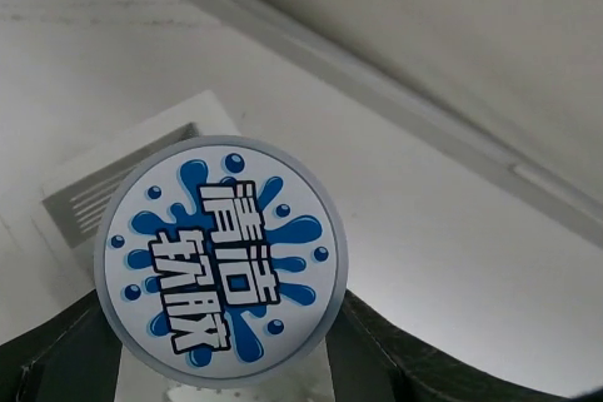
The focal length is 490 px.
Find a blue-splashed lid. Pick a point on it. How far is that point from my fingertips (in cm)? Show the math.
Where the fingertips would meet: pixel (225, 295), depth ~ 14.9 cm
Blue-splashed lid: pixel (220, 254), depth ~ 12.1 cm
Ahead = object depth - fingertip depth = 12.1 - 14.9 = -2.8 cm
Right of the fingertips ~ 0.0 cm
Down from the fingertips ~ -1.3 cm
Distance = sqrt(ahead**2 + right**2 + down**2) = sqrt((-2.8)**2 + 0.0**2 + (-1.3)**2) = 3.1 cm
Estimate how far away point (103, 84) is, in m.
0.353
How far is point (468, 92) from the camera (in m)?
0.402
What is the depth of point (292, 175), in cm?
12.4
